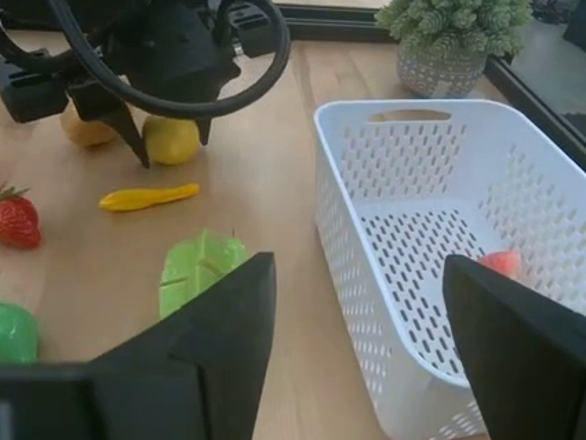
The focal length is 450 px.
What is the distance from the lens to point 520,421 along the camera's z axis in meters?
0.076

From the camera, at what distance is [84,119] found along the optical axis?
0.994 feet

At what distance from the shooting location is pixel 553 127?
1.449 ft

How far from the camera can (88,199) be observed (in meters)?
0.331

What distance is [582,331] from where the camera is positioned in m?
0.068

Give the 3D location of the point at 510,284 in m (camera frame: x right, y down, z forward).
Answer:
(0.043, 0.013, 0.086)

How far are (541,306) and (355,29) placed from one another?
0.560 meters

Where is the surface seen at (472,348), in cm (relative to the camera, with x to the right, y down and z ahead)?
(3.7, 2.7, 9.1)

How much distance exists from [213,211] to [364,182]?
11.4 cm

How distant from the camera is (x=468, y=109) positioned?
1.009 feet

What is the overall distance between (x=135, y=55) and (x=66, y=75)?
5.7cm

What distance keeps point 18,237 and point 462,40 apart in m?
0.396

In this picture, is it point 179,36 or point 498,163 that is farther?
point 498,163

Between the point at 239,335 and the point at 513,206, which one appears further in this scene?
the point at 513,206

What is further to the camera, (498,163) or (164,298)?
(498,163)

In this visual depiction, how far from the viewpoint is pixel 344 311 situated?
0.881 ft

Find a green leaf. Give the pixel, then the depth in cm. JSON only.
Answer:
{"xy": [201, 272], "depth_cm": 24.3}

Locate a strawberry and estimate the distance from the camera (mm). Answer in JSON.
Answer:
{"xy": [8, 220], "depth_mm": 279}

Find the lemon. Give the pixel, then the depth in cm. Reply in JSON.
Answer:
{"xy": [170, 138], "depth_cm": 34.6}

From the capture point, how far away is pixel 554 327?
0.227ft
